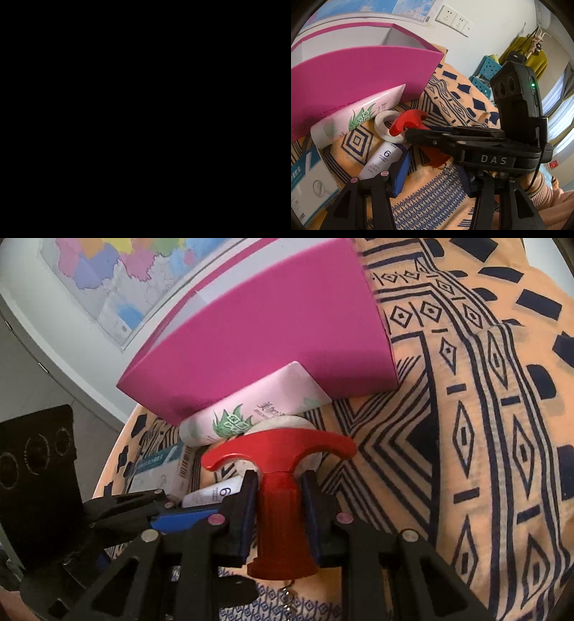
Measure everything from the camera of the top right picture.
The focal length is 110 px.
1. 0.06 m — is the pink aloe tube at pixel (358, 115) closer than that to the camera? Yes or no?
No.
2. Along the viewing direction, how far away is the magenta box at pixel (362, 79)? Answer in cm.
10 cm.
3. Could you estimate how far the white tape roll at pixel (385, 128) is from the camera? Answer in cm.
12 cm.
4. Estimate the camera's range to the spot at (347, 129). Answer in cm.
11 cm.
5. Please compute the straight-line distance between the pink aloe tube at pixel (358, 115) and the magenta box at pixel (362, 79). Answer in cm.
4 cm.
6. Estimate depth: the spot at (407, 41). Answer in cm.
19 cm.
